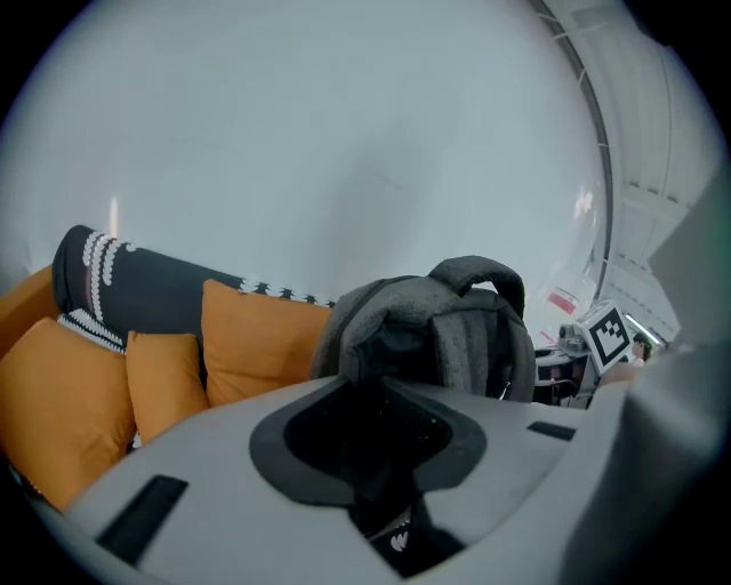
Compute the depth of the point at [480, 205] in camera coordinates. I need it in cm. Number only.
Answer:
48.8
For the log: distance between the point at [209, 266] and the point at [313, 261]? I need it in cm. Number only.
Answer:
29.0
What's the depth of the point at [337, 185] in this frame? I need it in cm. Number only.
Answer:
37.2
